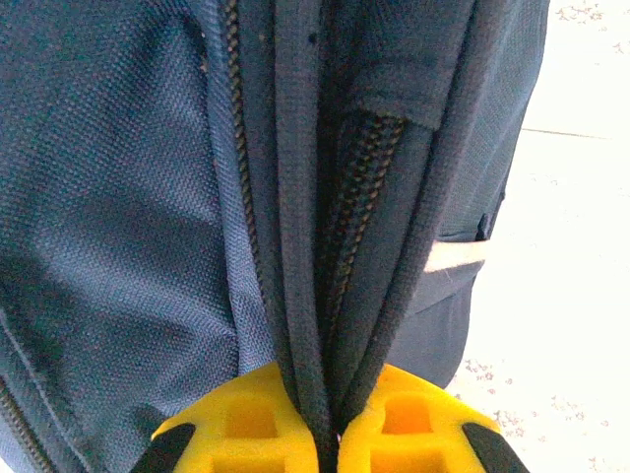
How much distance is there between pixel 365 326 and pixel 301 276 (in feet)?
0.044

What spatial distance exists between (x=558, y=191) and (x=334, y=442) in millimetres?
732

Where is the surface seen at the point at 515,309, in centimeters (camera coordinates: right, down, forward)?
(34.1, 12.3, 64.3)

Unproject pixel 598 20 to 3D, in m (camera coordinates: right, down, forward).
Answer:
(0.334, -0.251, 0.446)

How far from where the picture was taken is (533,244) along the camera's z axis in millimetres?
654

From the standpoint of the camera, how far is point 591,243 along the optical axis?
0.619 meters

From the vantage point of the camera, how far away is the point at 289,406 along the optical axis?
0.069 meters

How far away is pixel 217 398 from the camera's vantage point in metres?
0.071

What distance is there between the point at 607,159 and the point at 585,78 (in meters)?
0.173

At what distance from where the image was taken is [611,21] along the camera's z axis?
442 millimetres

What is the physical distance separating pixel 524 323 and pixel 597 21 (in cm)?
43.7

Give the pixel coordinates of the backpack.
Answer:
(118, 197)

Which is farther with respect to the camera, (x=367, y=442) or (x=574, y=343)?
(x=574, y=343)

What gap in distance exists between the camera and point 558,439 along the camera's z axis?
0.580 m

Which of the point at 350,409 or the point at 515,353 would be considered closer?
the point at 350,409

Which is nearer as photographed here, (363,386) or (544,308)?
(363,386)

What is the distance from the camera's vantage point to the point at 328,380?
6.9 cm

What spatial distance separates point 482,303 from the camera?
0.666 meters
